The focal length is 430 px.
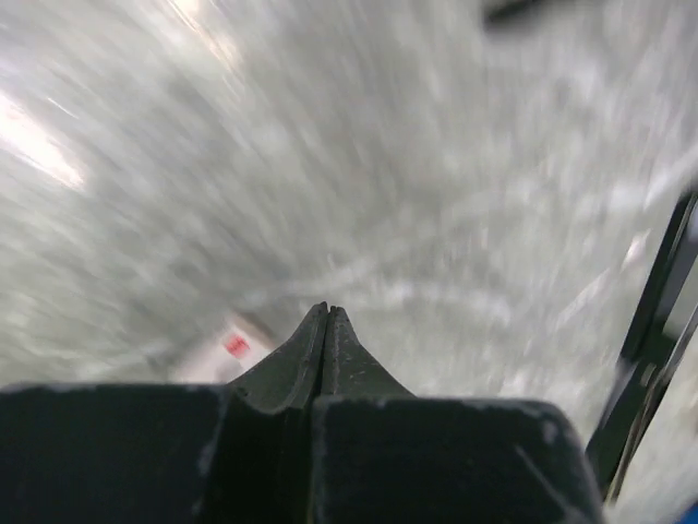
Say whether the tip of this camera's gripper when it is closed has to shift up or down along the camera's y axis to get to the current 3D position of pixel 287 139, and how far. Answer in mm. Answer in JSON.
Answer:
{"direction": "up", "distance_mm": 74}

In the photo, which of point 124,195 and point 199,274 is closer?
point 124,195

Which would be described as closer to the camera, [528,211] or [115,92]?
[115,92]

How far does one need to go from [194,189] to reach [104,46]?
0.061 m

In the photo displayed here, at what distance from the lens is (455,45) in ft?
0.668

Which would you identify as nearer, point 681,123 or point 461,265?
point 461,265

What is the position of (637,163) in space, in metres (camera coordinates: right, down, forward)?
(0.188, -0.066, 0.274)

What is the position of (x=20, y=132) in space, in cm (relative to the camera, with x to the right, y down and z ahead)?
(-12.2, -4.9, 15.8)

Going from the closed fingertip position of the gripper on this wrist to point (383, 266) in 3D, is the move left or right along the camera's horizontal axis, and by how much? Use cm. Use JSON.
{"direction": "right", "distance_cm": 2.6}

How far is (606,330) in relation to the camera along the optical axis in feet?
1.077

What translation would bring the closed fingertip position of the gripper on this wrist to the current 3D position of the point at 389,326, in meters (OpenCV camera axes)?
(0.031, 0.019, 0.102)

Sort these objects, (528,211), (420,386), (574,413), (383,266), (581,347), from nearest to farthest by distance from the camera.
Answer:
(383,266), (528,211), (420,386), (581,347), (574,413)

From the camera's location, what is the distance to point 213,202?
191 millimetres

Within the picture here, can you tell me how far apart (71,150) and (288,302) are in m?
0.116

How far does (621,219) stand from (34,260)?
1.108ft

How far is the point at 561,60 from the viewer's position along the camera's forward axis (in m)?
0.227

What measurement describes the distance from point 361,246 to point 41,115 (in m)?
0.147

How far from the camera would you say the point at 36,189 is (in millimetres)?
166

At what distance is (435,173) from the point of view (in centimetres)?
22.5

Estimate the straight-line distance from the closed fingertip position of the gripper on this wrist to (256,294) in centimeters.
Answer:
7.7

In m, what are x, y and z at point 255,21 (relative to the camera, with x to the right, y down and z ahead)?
(-0.037, -0.098, 0.171)

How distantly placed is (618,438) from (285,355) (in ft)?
1.230

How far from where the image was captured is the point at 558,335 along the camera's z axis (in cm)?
31.0

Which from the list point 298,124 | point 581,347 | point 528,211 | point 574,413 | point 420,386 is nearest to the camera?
point 298,124

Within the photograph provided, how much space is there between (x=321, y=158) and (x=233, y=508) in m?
0.177

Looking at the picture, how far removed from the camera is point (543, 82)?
0.228 metres

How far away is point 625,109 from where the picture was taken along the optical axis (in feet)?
0.837
